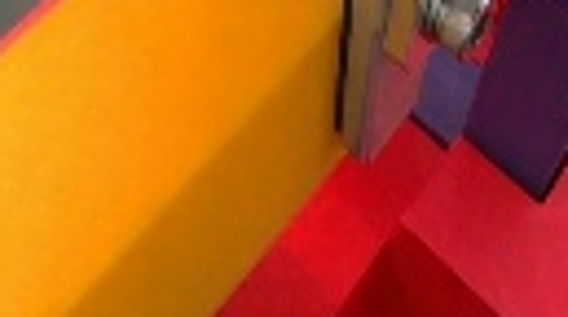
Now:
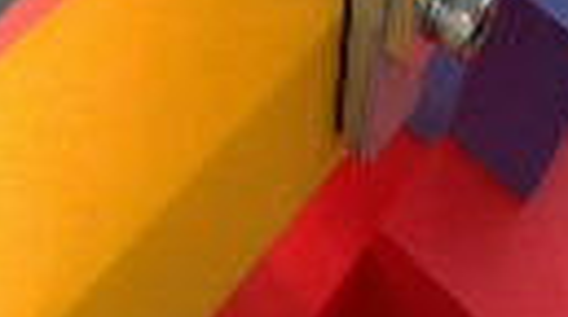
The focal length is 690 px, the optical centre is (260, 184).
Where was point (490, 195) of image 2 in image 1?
[508, 194]
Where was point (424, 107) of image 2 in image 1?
[442, 112]
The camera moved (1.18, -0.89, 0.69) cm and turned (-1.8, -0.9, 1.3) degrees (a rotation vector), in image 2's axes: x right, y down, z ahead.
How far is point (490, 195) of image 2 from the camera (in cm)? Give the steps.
In image 1: (508, 194)
Lens distortion: small
With the camera's turn undone = (508, 194) rotated by (1.8, 0.9, -1.3) degrees = (520, 167)
Parallax in x = 520 − 490 = 30 px
Pixels from centre = 520 − 260 = 260 px
Depth = (focal length × move right − pixels from centre × move ahead) / parallax = (690 × 1.18 − 260 × 0.69) / 30 = (814.2 − 179.4) / 30 = 634.8 / 30 = 21.2 cm
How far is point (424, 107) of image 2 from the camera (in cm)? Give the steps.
In image 1: (442, 112)
Lens distortion: small, but non-square pixels can throw off triangulation
Estimated depth ≈ 23.5 cm
